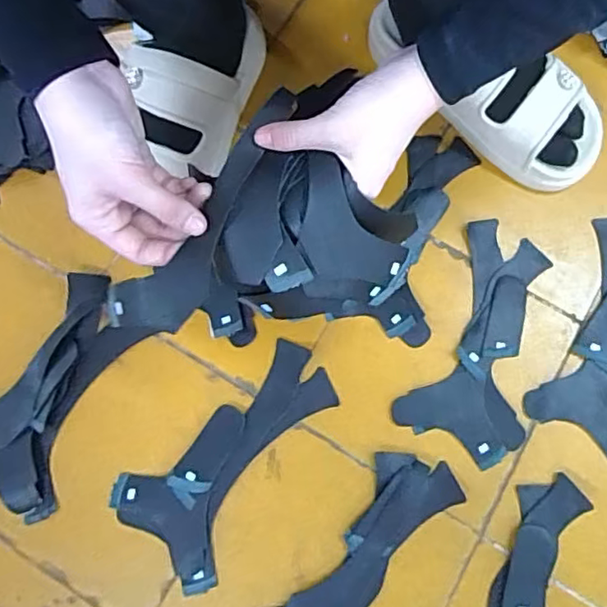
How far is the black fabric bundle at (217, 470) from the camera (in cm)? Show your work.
Edges: (121, 524), (310, 352)
Real span ≈ 21.7 cm
Apparent span = √((310 - 121)² + (524 - 352)²) = 256 px
Focal length ≈ 600 px
Distance from the camera = focal length × real span / apparent span = 600 × 21.7 / 256 = 50.9 cm
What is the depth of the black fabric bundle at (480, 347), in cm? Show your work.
Edges: (533, 244), (452, 437)
Real span ≈ 18.8 cm
Apparent span = √((533 - 452)² + (437 - 244)²) = 209 px
Distance from the camera = focal length × real span / apparent span = 600 × 18.8 / 209 = 54.0 cm
